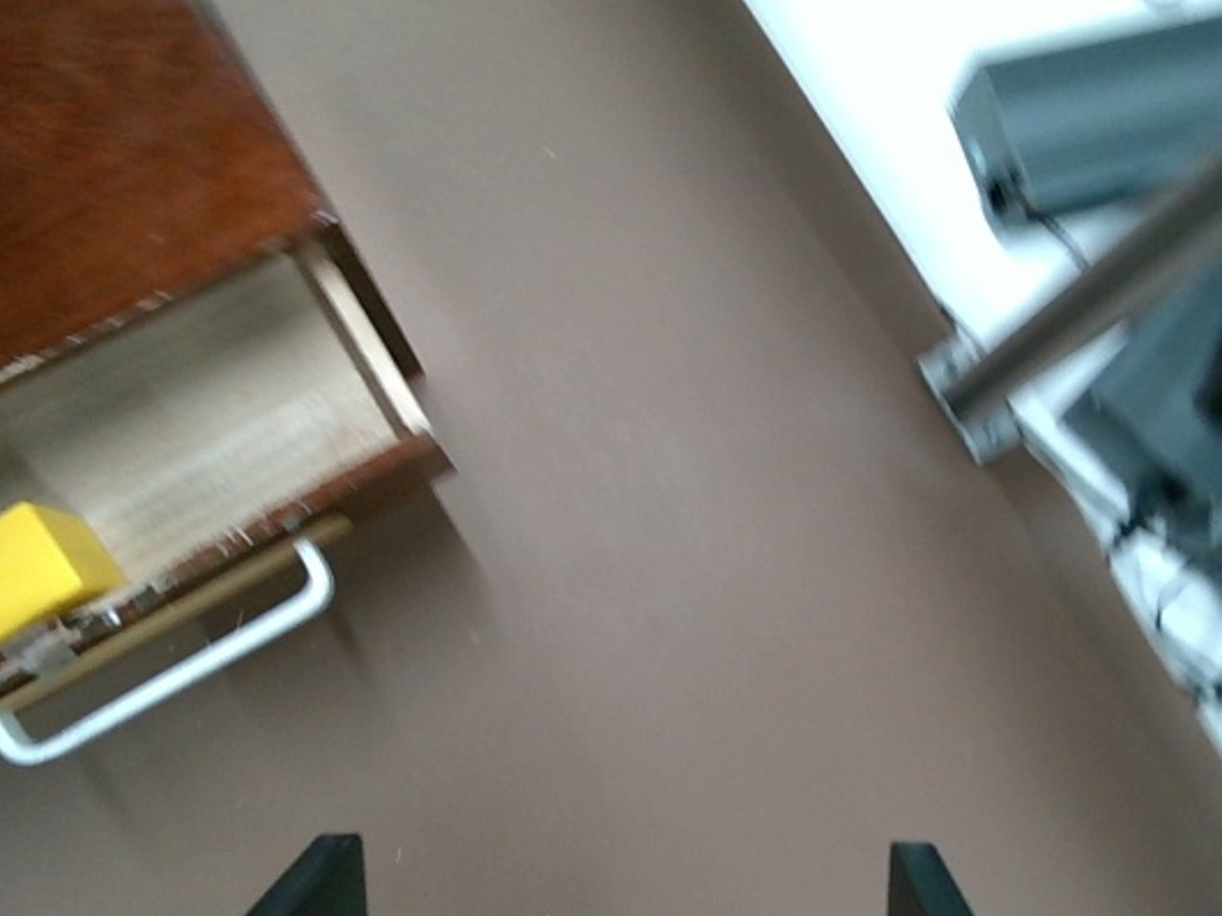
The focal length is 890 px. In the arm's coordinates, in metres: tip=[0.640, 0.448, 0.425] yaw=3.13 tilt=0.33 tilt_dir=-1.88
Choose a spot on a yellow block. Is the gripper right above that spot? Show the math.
Yellow block: at (35, 560)
Spot straight below the gripper: (607, 758)
Error right in the picture: about -0.265 m
Error up in the picture: about 0.100 m
Picture right, in the arm's axes = (cos(yaw), sin(yaw)) = (cos(3.13), sin(3.13)) = (-1.000, 0.012)
Picture up, in the arm's axes = (-sin(yaw), cos(yaw)) = (-0.012, -1.000)
Move = error right * picture right + error up * picture up = -0.265 * (-1.000, 0.012) + 0.100 * (-0.012, -1.000) = (0.264, -0.103) m
Target = tip + move = (0.640, 0.448) + (0.264, -0.103) = (0.904, 0.345) m
Length of the move = sqrt(0.264^2 + (-0.103)^2) = 0.283 m
Lined up (within 0.02 m)? 0.283 >= 0.02, so no
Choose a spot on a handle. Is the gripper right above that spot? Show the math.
Handle: at (26, 753)
Spot straight below the gripper: (607, 758)
Error right in the picture: about -0.274 m
Error up in the picture: about 0.013 m
Picture right, in the arm's axes = (cos(yaw), sin(yaw)) = (cos(3.13), sin(3.13)) = (-1.000, 0.012)
Picture up, in the arm's axes = (-sin(yaw), cos(yaw)) = (-0.012, -1.000)
Move = error right * picture right + error up * picture up = -0.274 * (-1.000, 0.012) + 0.013 * (-0.012, -1.000) = (0.274, -0.016) m
Target = tip + move = (0.640, 0.448) + (0.274, -0.016) = (0.914, 0.432) m
Length of the move = sqrt(0.274^2 + (-0.016)^2) = 0.274 m
Lined up (within 0.02 m)? 0.274 >= 0.02, so no
